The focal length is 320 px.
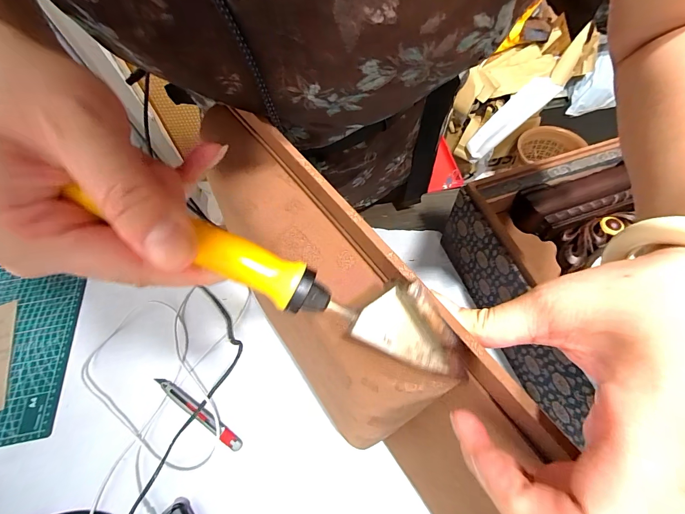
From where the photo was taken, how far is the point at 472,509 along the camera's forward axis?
242 mm

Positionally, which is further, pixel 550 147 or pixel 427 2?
pixel 550 147

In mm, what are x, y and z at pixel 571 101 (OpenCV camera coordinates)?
(916, -622, 1298)

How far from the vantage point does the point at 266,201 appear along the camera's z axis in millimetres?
223

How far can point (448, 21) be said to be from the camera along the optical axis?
0.564ft

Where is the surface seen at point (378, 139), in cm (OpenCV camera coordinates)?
(4.1, -13.4, 37.1)

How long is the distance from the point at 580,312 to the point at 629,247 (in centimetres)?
6.0

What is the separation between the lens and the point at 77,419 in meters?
0.460

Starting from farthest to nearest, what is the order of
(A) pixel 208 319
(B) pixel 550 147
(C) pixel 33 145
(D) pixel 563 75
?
(B) pixel 550 147 > (D) pixel 563 75 > (A) pixel 208 319 > (C) pixel 33 145

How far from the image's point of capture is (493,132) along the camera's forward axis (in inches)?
46.92

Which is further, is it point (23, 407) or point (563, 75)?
point (563, 75)

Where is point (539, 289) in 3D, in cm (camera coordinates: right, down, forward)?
(8.7, 1.4, 14.4)

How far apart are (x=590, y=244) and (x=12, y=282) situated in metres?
0.895

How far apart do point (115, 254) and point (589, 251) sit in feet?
1.633

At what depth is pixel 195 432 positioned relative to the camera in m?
0.410

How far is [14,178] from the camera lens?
0.348 feet

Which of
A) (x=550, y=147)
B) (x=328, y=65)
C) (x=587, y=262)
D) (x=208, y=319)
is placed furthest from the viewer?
(x=550, y=147)

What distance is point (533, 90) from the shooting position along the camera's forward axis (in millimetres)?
1134

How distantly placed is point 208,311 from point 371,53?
0.452 metres

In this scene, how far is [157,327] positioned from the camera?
19.40 inches

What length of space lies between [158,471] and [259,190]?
38.3 cm

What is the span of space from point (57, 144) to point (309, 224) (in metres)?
0.126

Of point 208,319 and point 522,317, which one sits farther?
point 208,319
